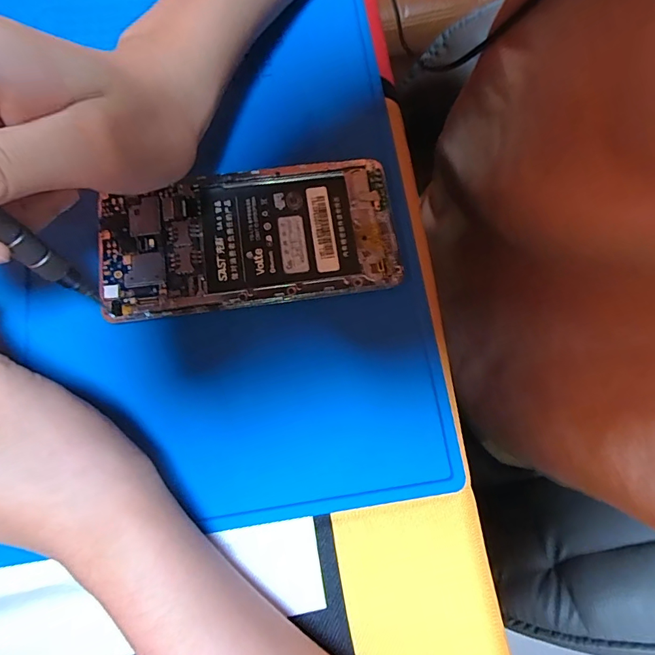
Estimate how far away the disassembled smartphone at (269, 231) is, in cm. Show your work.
Edges: (99, 260), (392, 221)
True span parallel to the image plane ≈ 14.5 cm
Span in the image = √((392 − 99)² + (260 − 221)²) = 296 px
Focal length ≈ 420 px
Distance = focal length × true span ÷ span in the image = 420 × 14.5 ÷ 296 = 20.6 cm
